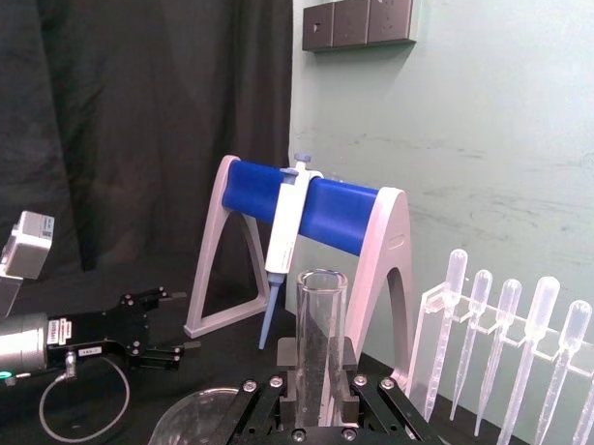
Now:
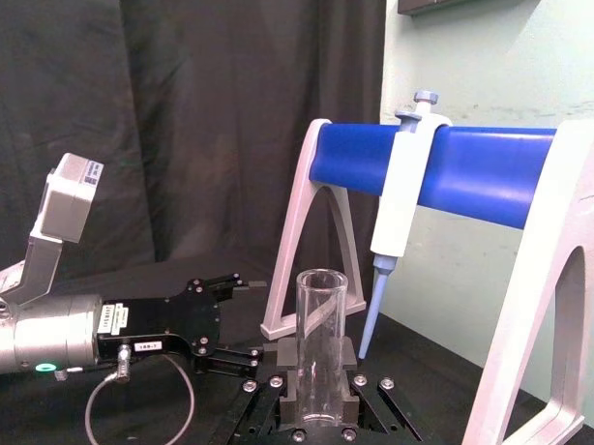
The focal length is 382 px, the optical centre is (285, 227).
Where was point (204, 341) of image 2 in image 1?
[137, 344]
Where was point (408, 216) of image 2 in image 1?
[290, 244]
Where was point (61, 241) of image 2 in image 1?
[22, 278]
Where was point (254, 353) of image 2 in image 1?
[177, 350]
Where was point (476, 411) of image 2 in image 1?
hidden
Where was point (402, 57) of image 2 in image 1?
[307, 87]
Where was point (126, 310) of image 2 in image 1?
[69, 323]
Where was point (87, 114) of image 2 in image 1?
[10, 136]
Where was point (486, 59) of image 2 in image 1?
[370, 98]
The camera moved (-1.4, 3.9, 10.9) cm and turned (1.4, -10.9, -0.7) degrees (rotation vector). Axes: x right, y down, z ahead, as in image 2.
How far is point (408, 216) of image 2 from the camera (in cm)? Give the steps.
In image 1: (290, 244)
Lens distortion: small
With the camera's turn undone = (290, 244) rotated by (-1.4, 10.9, 0.7) degrees = (364, 254)
Shift in x = 364 - 408 = -44 px
Pixels from centre = 364 - 285 = 79 px
Depth = (focal length * move right - pixels from centre * move ahead) / shift = (382 * (-1.4) - 79 * 10.9) / (-44) = (-534.8 - 861.1) / (-44) = -1395.9 / (-44) = 31.7 cm
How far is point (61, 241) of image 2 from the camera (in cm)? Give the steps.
In image 1: (22, 278)
Lens distortion: small
With the camera's turn undone = (22, 278) rotated by (-1.4, 10.9, 0.7) degrees = (117, 279)
Shift in x = 117 - 61 = 56 px
Pixels from centre = 117 - 285 = -168 px
Depth = (focal length * move right - pixels from centre * move ahead) / shift = (382 * (-1.4) - (-168) * 10.9) / 56 = (-534.8 - (-1831.2)) / 56 = 1296.4 / 56 = 23.2 cm
